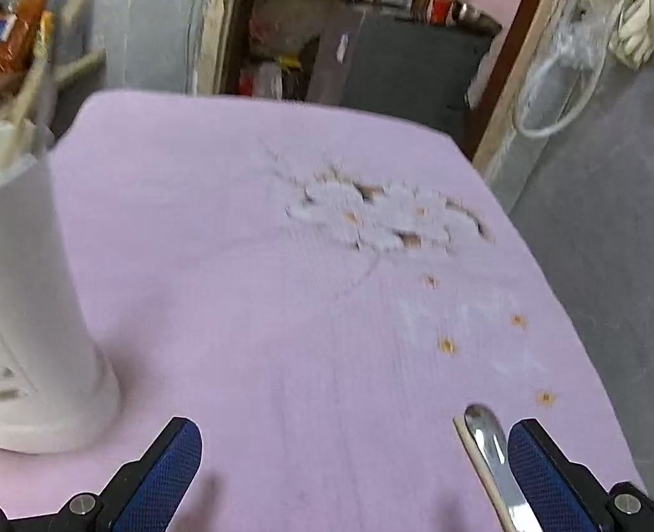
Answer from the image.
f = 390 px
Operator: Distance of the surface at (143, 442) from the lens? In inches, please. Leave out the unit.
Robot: 5.9
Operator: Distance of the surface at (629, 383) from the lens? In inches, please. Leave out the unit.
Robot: 21.8
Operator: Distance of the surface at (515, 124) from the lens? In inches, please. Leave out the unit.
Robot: 29.7
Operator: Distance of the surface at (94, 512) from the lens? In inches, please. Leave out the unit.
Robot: 2.3
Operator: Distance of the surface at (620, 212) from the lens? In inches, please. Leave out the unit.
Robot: 24.5
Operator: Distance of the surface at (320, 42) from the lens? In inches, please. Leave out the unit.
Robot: 54.2
